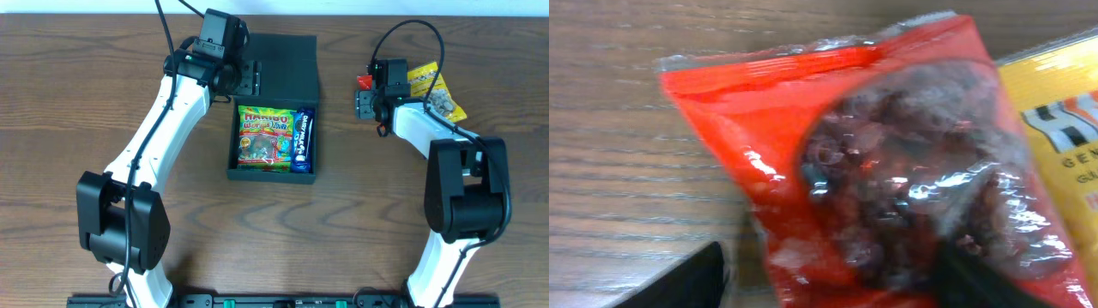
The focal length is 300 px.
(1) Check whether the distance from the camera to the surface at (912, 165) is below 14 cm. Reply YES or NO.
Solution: YES
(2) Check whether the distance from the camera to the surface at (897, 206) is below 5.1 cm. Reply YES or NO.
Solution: NO
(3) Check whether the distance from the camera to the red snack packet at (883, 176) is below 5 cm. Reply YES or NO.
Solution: NO
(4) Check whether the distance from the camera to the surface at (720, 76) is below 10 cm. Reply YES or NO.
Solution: YES
